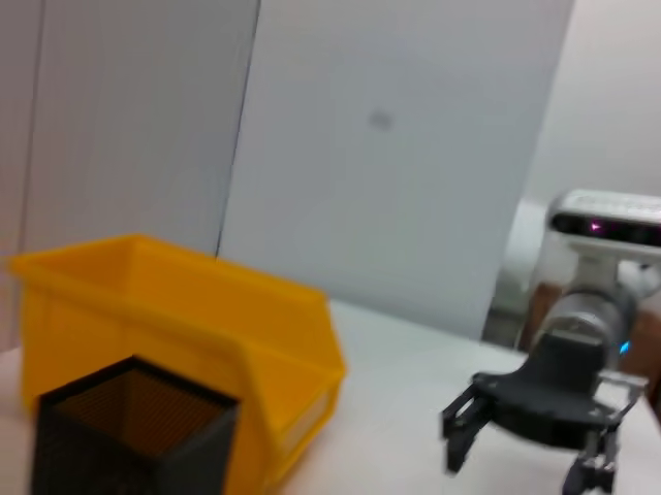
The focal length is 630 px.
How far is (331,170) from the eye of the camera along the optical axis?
0.88 m

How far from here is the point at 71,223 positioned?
595 millimetres

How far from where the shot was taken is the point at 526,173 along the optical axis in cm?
83.0

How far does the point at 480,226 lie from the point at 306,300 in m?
0.42

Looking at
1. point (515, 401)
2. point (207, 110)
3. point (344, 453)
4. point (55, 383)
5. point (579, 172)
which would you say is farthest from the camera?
point (579, 172)

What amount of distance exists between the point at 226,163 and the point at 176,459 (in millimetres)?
641

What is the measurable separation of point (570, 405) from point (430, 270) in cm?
49.8

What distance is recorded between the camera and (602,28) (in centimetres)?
238.1

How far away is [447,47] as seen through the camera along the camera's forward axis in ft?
2.67

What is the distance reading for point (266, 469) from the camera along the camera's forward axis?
15.58 inches

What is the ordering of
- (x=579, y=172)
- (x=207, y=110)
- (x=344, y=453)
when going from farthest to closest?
(x=579, y=172), (x=207, y=110), (x=344, y=453)

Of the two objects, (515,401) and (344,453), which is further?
(344,453)

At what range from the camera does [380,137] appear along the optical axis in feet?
2.80

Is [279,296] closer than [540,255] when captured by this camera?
Yes

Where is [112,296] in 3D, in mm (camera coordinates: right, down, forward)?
(-137, 30, 411)

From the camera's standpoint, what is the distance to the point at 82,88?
562 mm

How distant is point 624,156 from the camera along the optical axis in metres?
2.47

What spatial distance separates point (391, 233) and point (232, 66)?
1.017 ft

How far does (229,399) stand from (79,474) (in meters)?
0.08

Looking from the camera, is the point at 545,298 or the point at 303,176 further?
the point at 545,298

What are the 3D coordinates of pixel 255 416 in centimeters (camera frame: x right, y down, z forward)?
(-4.2, 10.2, 38.7)

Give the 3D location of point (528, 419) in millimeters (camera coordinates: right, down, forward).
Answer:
(123, 102, 382)

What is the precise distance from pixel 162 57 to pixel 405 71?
322mm
